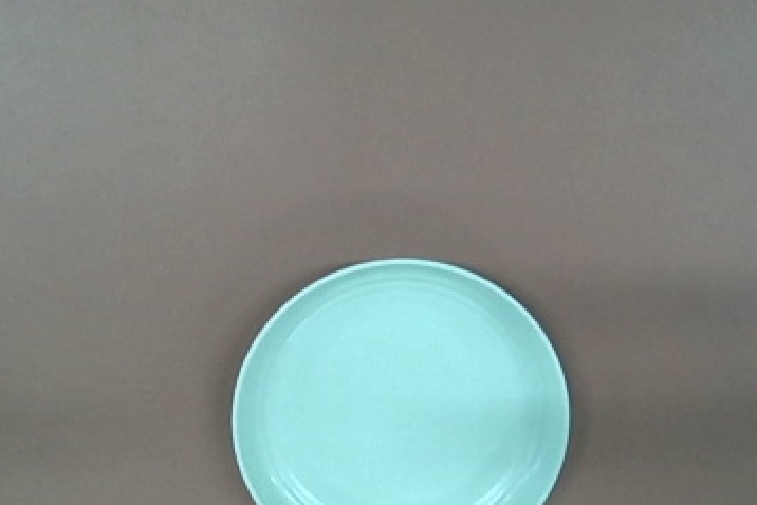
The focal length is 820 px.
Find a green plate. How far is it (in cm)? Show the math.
Position in the image: (402, 408)
Opposite edges: (233, 419), (567, 419)
Size in pixels = 567 − 233 = 334 px
Actual size ≈ 19.8 cm
Distance = focal length × actual size ÷ size in pixels = 820 × 19.8 ÷ 334 = 48.6 cm
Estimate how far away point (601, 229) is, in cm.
48.5
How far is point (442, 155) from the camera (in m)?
0.47
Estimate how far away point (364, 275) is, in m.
0.47
